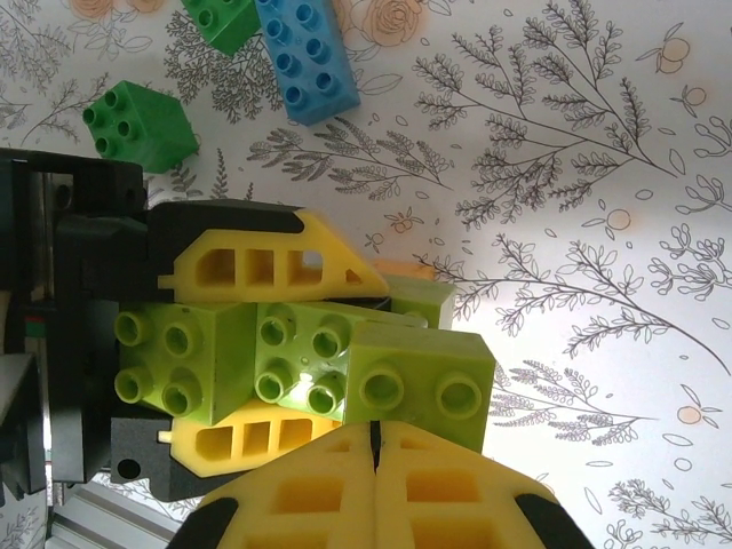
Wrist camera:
Starting a slow upward pan at the bottom of the picture, which would a viewer see before the other: the smaller lime brick located at (x=423, y=383) or the blue brick located at (x=303, y=53)?
The smaller lime brick
Would rotating the camera to the left push the dark green brick located at (x=137, y=125) further from the centre of view?
No
Suppose an object were set at the exact midpoint of the dark green brick located at (x=137, y=125) and the smaller lime brick located at (x=423, y=383). Would it show up right of the dark green brick located at (x=137, y=125) in the image?
Yes
Is the blue brick located at (x=303, y=53)'s center x pixel coordinate greater than the smaller lime brick located at (x=423, y=383)'s?
No
Using a heat-style depth colormap where near is light and far is dark, would the smaller lime brick located at (x=423, y=383) or the blue brick located at (x=303, y=53) be the lighter patch? Answer the smaller lime brick located at (x=423, y=383) or the blue brick located at (x=303, y=53).
The smaller lime brick
If a ripple spread out evenly in all directions from the camera, which object would it pass first, the dark green brick located at (x=137, y=125) or the smaller lime brick located at (x=423, y=383)?
The smaller lime brick
